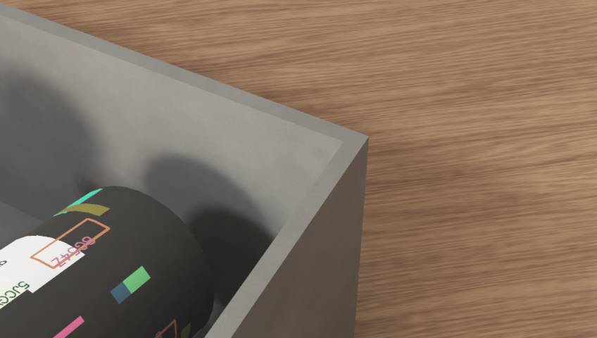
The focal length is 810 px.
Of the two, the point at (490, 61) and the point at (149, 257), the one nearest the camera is the point at (149, 257).
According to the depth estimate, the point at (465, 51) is 24.6 inches from the camera.
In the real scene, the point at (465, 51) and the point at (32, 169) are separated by 13.2 inches, point to point.
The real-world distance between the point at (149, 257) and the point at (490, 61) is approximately 14.9 inches.
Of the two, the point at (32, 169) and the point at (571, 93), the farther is the point at (571, 93).
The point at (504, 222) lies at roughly 20.0 inches from the camera.
